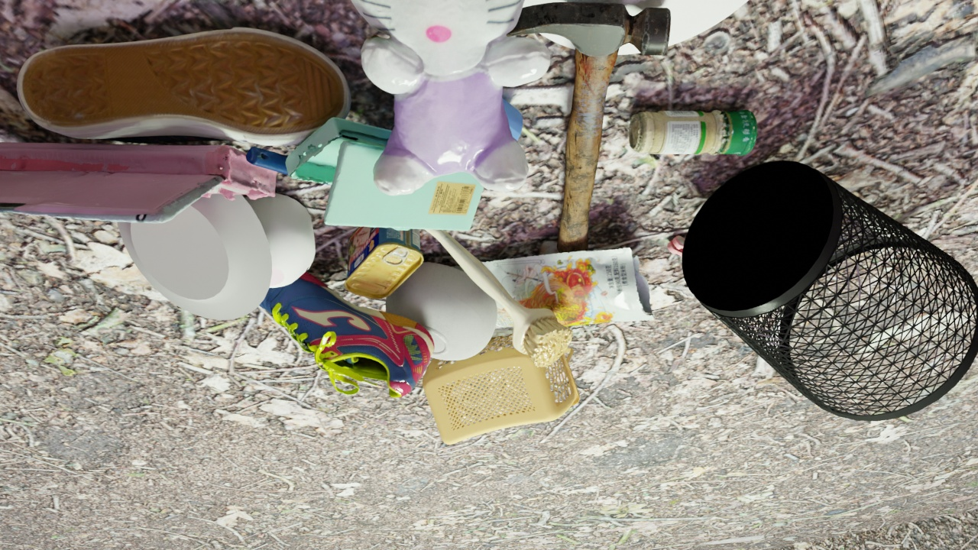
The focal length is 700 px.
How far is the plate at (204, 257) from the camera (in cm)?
66.0
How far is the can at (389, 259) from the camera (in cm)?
73.7
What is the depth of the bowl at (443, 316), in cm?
81.3
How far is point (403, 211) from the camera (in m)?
0.558
